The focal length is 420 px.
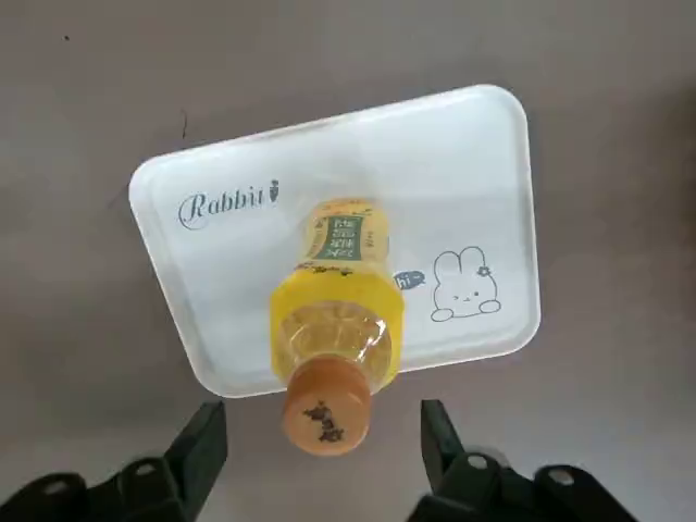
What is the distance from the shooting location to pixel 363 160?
0.321m

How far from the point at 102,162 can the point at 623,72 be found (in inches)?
15.55

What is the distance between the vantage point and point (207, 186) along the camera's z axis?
1.085ft

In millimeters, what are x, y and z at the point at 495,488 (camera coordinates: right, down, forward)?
(32, 50, 92)

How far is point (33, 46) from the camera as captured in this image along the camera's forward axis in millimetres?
303

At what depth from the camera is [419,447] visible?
1.349 ft

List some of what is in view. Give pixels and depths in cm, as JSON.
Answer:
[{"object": "Rock Sugar Pear bottle", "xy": [339, 289], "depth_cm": 17.6}]

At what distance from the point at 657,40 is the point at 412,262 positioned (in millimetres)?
230

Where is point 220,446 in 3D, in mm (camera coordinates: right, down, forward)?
(-43, 62, 140)

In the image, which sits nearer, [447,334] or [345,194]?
[345,194]

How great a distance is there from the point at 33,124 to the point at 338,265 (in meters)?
0.290

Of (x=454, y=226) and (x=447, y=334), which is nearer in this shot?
(x=454, y=226)

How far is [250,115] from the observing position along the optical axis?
0.315 m

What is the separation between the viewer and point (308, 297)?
175 millimetres

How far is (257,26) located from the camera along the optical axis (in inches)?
11.61

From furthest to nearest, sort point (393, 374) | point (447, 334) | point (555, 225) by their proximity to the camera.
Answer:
point (447, 334)
point (555, 225)
point (393, 374)

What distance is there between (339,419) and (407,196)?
22.2cm

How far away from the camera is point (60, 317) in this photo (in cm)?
37.5
